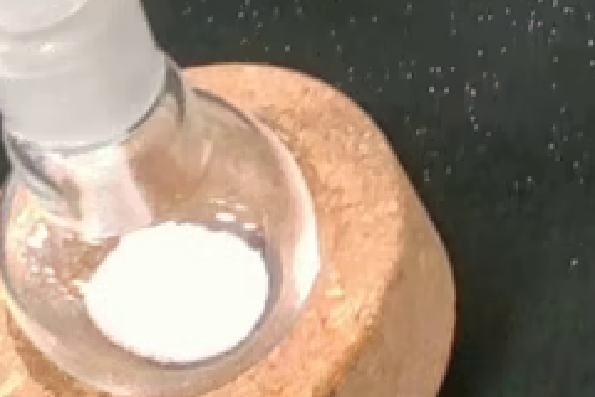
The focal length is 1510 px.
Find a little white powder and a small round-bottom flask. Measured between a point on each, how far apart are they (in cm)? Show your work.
Little white powder: pixel (177, 291), depth ~ 22.5 cm
Small round-bottom flask: pixel (140, 202), depth ~ 21.5 cm
Difference in the image plane ~ 1.3 cm
Depth difference = 22.5 - 21.5 = 1.0 cm
Total distance = sqrt(difference in the image plane**2 + depth difference**2) = sqrt(1.3**2 + 1.0**2) = 1.6 cm
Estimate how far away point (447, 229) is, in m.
0.27
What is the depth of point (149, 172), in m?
0.21
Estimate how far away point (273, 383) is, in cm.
22.2
